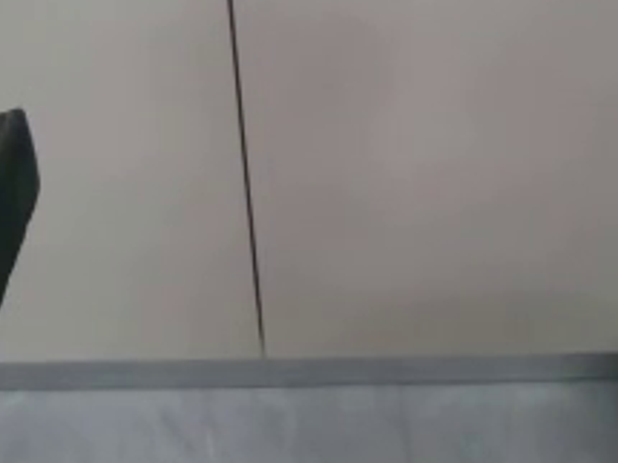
Checking: how far is the surface at column 590, row 225 from my camera right now? 0.705m
Checking: how far is the surface at column 162, row 240 from my camera right now? 0.708m
Checking: how far is the surface at column 357, row 406 from my camera right now? 0.917m
Checking: how far is the surface at column 323, row 205 from my camera right now? 0.687m
Checking: how far is the surface at column 346, row 432 from my camera right now? 0.896m
